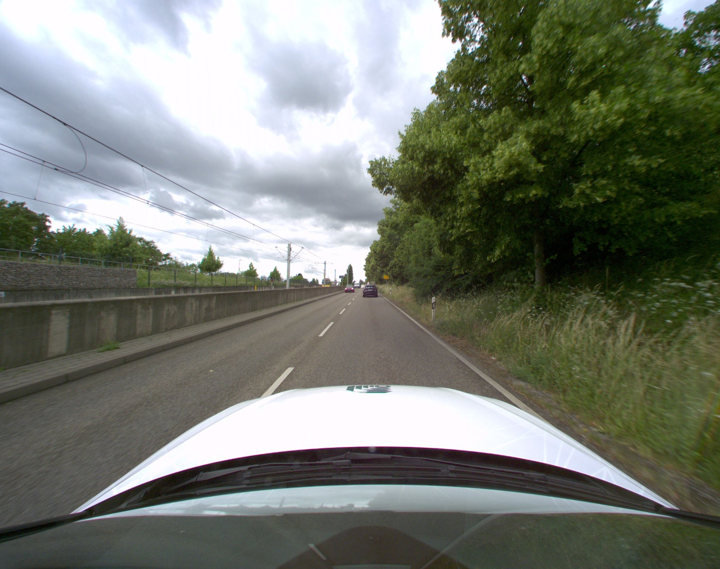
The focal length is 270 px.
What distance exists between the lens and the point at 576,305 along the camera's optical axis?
18.7ft

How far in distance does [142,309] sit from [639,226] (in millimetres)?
11418

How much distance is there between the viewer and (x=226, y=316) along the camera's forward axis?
36.5ft

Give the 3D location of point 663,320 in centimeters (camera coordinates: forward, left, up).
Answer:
(457, -506, -64)

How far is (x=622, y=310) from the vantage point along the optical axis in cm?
571

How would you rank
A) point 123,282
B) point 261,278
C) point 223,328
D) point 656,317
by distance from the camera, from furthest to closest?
point 261,278 > point 123,282 > point 223,328 > point 656,317

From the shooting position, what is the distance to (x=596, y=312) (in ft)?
17.8

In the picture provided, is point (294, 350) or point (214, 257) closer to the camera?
point (294, 350)

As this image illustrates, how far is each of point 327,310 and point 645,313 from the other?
13181mm

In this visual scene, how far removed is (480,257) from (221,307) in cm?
973

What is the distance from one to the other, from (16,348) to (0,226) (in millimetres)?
43749

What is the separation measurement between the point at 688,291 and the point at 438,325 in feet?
17.3

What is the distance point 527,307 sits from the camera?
681 centimetres

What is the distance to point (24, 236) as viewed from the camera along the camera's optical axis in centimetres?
3196

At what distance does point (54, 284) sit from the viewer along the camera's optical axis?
43.0 ft

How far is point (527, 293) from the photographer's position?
6.98 m

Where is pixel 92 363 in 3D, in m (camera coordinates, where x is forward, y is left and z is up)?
(4.90, 4.96, -1.45)

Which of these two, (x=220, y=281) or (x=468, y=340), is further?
(x=220, y=281)

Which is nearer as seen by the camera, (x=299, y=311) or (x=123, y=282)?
(x=299, y=311)

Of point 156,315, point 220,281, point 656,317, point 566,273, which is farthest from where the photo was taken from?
point 220,281

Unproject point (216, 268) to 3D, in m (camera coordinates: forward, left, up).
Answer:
(40.21, 22.18, 2.15)

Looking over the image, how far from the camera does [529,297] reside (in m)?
7.08

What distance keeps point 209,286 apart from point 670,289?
29.4 m
